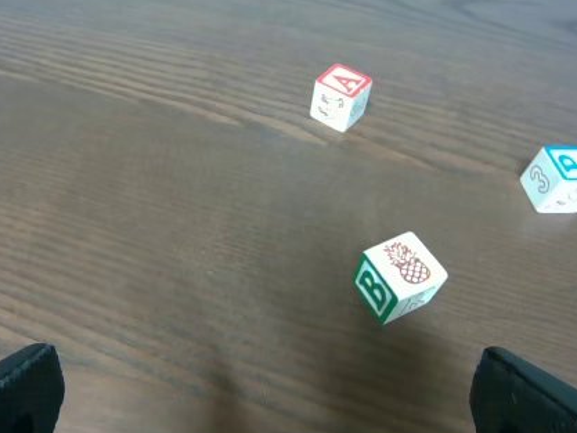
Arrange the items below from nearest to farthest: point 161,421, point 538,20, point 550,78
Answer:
point 161,421 → point 550,78 → point 538,20

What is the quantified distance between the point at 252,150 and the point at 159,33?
6.27 inches

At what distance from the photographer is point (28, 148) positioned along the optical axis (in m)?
0.279

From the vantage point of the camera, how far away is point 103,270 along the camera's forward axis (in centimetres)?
23.2

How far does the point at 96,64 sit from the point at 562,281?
0.351m

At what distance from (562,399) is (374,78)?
0.325m

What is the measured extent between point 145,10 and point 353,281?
0.315 m

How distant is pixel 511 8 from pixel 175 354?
468 mm

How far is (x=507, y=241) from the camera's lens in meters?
0.275

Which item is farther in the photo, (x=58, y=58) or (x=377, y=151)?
(x=58, y=58)

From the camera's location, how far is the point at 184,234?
252 millimetres

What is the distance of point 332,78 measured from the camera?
308 millimetres

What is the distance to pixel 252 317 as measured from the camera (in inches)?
8.88

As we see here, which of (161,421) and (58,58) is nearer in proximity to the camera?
(161,421)

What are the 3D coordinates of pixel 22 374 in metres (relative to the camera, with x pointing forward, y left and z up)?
(0.079, 0.049, -0.029)

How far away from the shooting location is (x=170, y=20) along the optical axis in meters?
0.389

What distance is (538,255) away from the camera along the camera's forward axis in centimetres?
27.0

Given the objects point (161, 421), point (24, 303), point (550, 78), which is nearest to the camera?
point (161, 421)

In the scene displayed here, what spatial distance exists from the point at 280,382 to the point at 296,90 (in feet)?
0.724

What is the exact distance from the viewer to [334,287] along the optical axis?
24.2cm

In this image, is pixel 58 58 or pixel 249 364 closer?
pixel 249 364

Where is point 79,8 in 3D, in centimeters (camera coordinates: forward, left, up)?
(38.8, 18.7, 18.6)

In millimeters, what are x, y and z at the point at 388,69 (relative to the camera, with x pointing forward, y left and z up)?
(374, -82, 121)
